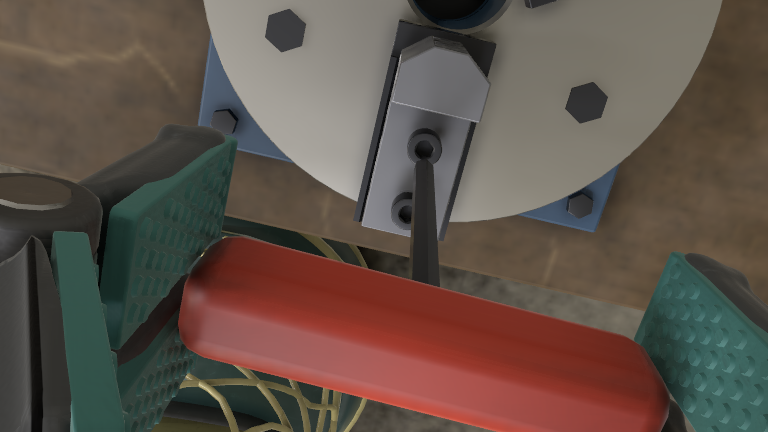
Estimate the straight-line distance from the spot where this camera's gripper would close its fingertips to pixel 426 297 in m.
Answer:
0.011

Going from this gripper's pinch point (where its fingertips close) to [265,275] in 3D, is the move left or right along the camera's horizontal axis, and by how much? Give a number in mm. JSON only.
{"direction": "left", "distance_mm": 27}

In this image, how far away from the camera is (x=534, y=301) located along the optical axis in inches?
50.92

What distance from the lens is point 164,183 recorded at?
9.6cm

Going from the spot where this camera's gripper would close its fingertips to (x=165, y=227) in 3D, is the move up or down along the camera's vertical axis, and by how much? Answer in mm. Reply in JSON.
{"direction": "up", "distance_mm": 21}

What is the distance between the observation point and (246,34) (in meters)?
0.286

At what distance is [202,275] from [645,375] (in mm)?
75

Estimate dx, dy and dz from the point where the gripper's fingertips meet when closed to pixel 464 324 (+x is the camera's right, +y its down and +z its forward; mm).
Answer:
(6, -4, -13)

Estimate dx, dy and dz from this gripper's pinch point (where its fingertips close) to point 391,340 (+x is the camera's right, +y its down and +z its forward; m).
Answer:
(-0.006, -0.002, -0.017)

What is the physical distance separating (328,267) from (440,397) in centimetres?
2.9

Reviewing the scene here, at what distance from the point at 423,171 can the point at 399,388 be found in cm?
11.6

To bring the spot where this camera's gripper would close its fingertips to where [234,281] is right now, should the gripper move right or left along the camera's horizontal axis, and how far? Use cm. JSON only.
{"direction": "left", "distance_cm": 3.1}

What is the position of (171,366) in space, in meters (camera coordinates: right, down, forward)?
(-0.038, 0.027, 0.123)

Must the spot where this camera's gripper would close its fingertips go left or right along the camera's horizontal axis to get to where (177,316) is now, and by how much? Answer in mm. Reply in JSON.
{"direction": "left", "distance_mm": 44}

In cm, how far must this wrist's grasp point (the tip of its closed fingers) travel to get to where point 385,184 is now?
14.9

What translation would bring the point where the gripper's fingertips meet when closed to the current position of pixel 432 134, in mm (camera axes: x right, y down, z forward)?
(11, -52, 125)

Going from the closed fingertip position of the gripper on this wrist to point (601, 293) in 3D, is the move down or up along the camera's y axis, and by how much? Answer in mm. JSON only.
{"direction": "down", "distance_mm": 24}

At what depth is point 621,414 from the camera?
11.2 cm

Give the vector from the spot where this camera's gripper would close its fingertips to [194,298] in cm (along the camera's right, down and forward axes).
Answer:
(-3.8, -0.9, -1.7)

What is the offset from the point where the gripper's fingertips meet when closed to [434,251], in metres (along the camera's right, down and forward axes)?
(0.005, -0.014, 0.032)
